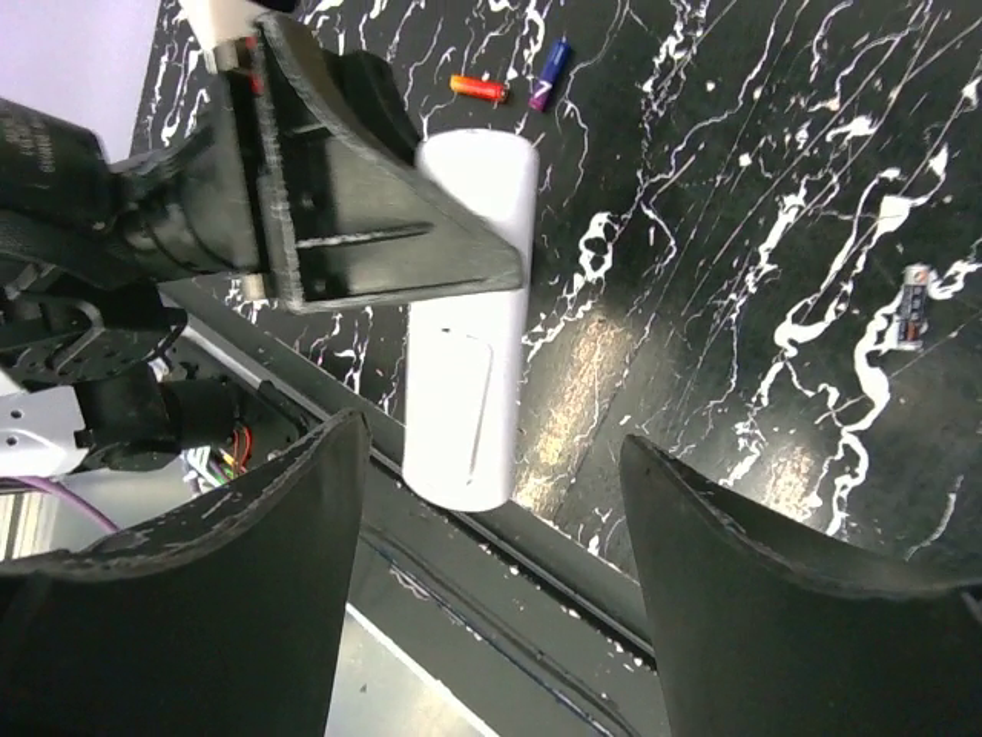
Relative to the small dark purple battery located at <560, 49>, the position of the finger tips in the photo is lower.
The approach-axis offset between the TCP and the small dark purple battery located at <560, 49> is 0.32 m.
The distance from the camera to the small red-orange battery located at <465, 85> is 0.41 m.
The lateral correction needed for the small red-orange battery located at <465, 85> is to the left.
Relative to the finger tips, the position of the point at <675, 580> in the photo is lower.
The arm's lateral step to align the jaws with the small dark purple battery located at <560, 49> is 0.04 m to the right.
